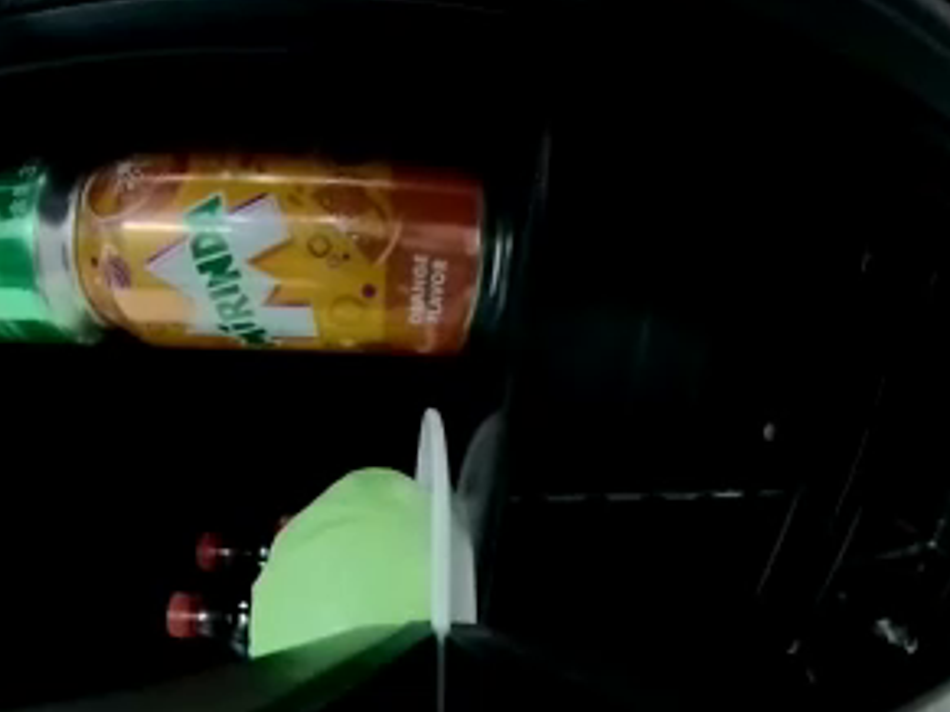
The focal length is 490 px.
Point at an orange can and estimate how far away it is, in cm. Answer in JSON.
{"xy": [282, 253], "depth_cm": 10.5}
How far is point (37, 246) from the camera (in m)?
0.10
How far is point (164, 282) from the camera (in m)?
0.10
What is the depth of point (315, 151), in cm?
10.5
